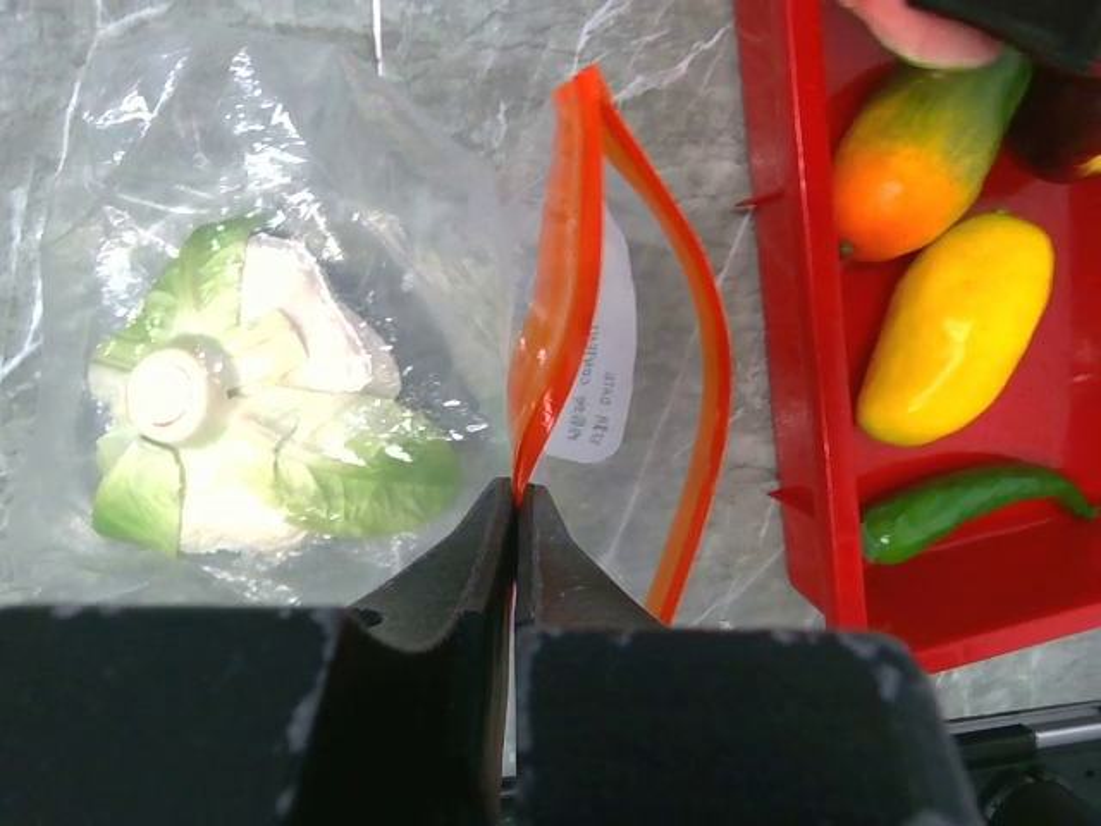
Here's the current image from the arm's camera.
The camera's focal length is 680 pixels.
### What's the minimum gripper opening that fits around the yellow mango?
2.5 inches

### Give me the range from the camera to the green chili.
13.2 inches

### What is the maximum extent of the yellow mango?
4.4 inches

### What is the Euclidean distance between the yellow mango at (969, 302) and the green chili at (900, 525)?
4.5 inches

